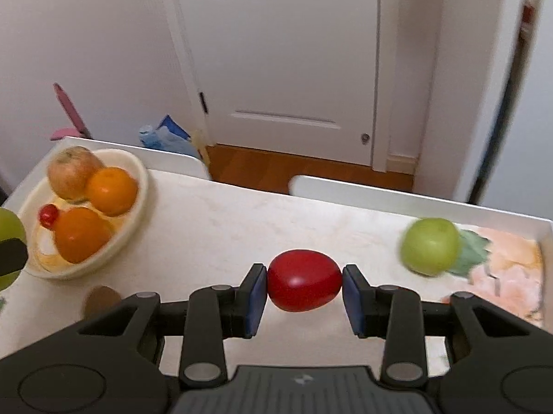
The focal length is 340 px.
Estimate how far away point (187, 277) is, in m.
0.31
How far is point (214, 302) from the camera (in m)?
0.09
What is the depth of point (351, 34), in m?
1.06
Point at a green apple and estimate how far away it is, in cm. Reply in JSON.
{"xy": [431, 243], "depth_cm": 26.8}
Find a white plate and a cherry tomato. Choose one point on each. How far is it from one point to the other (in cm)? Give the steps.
White plate: pixel (42, 195), depth ≈ 37.4 cm
Cherry tomato: pixel (303, 278), depth ≈ 13.2 cm
Gap in the image plane ≈ 35.7 cm
Depth gap = 37.4 − 13.2 = 24.2 cm
Straight-line distance = √(gap in the image plane² + depth gap²) = √(35.7² + 24.2²) = 43.1 cm
